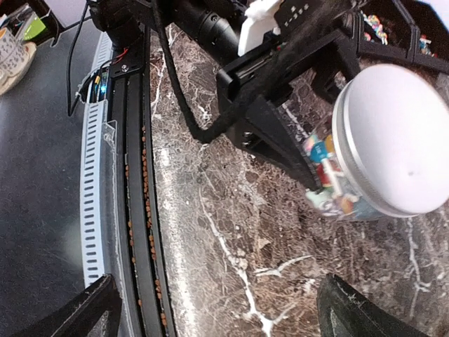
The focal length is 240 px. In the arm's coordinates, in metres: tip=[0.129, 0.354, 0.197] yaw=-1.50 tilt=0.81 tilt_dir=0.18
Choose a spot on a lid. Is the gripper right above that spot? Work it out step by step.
Lid: pixel (390, 119)
Going straight down, the gripper lands at: (238, 267)
Gap right in the picture ≈ 0.092 m
Gap up in the picture ≈ 0.075 m
Picture right, in the arm's axes = (cos(yaw), sin(yaw)) = (cos(-1.50), sin(-1.50)) = (0.071, -0.997)
Picture up, in the arm's axes = (-sin(yaw), cos(yaw)) = (0.997, 0.071)
Move = gap right * picture right + gap up * picture up = 0.092 * (0.071, -0.997) + 0.075 * (0.997, 0.071) = (0.081, -0.086) m
Goal = tip + move = (0.129, 0.354) + (0.081, -0.086) = (0.210, 0.268) m
Distance to move = sqrt(0.081^2 + (-0.086)^2) = 0.118 m
Lined up (within 0.02 m)? 0.118 >= 0.02, so no
